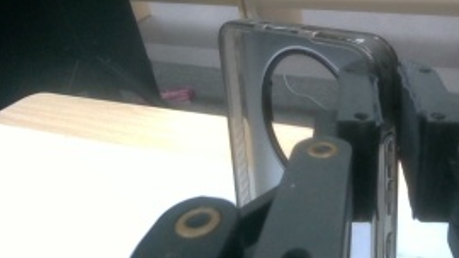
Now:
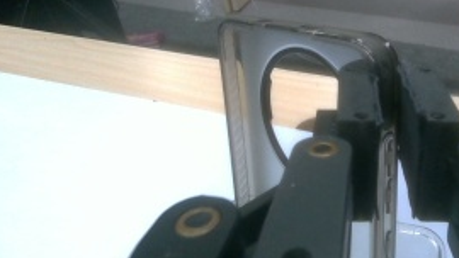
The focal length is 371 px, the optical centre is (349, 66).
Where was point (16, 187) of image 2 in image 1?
[99, 230]
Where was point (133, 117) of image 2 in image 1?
[185, 171]
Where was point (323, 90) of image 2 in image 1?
hidden
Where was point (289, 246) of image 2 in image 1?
on the gripper
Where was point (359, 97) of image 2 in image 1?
on the gripper
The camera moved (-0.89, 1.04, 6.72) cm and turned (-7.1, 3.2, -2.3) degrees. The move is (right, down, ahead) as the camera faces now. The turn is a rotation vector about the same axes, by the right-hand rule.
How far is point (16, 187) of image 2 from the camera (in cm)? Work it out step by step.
Same point in image 1: (99, 230)
Lens distortion: small
Corrected for the turn = (99, 230) rotated by (7.1, -3.2, 2.3) degrees = (74, 173)
Disparity in x = 74 − 16 = 58 px
Pixels from centre = 74 − 349 = -275 px
Depth = (focal length × move right − pixels from centre × move ahead) ÷ disparity = (371 × (-0.89) − (-275) × 6.72) ÷ 58 = (-330.19 − (-1848)) ÷ 58 = 1517.81 ÷ 58 = 26.2 cm
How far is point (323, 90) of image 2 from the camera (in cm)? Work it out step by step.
Same point in image 1: hidden, so can't triangulate
Depth ≈ 37.3 cm
